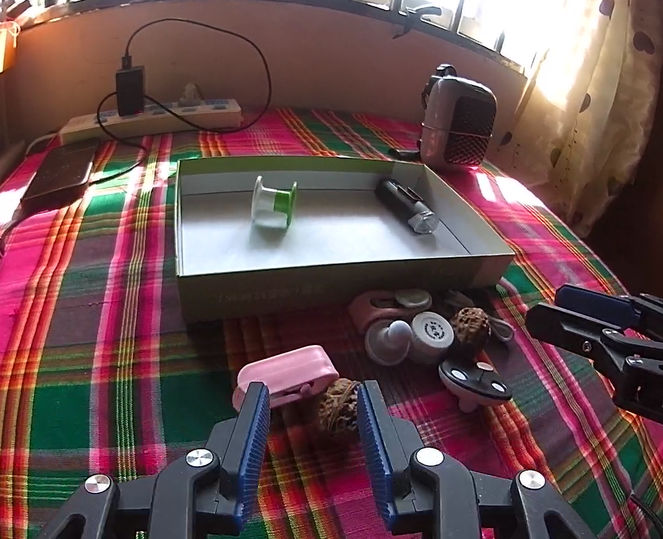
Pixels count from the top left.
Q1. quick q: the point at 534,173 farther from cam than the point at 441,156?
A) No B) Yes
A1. B)

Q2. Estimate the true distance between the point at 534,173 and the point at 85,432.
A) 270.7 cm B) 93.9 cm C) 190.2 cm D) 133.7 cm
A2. B)

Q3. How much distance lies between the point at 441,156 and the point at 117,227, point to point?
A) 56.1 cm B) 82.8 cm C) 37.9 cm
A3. C)

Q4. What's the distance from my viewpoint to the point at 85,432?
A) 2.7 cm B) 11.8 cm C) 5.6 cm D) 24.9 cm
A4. B)

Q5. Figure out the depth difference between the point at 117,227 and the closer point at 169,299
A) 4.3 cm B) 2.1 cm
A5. A)

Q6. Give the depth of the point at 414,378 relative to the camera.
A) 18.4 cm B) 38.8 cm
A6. A)

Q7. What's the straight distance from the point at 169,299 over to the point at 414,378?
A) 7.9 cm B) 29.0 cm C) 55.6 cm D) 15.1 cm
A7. D)

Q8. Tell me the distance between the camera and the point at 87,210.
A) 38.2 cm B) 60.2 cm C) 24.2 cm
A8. C)

